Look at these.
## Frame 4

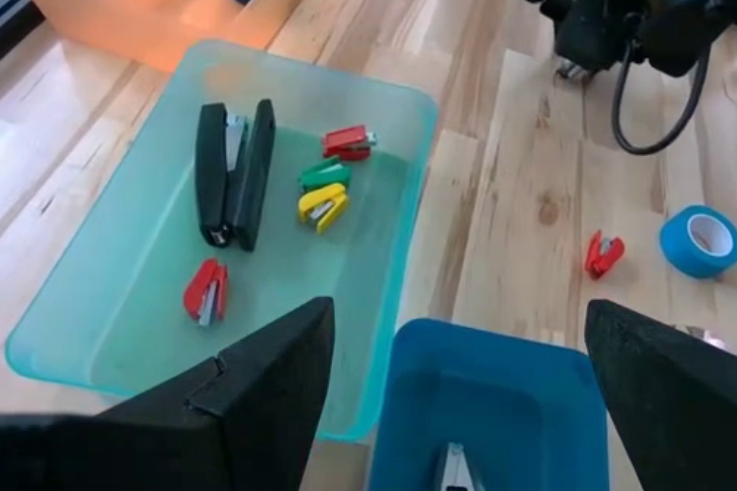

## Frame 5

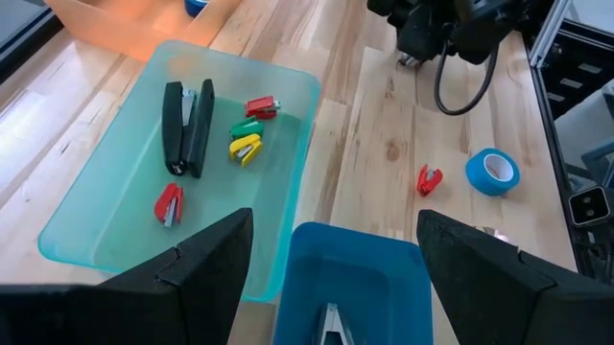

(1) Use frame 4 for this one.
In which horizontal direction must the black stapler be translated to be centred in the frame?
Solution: right
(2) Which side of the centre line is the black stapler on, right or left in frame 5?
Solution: left
